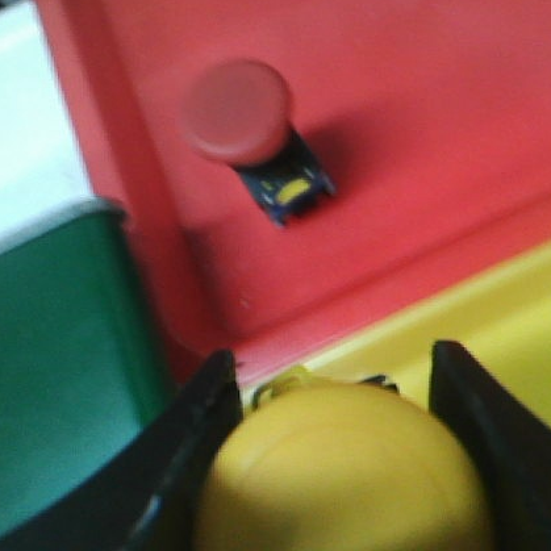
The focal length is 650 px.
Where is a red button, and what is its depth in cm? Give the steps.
Location: (237, 104)
Edges: (183, 113), (288, 113)
Size in pixels = 288 - 183 = 105 px
True size ≈ 3.6 cm
Depth = focal length · true size / size in pixels = 650 · 3.6 / 105 = 22.3 cm
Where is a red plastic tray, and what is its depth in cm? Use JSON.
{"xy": [500, 78], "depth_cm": 28.0}
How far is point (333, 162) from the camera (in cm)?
28.5
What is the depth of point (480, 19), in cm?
29.2
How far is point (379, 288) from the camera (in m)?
0.231
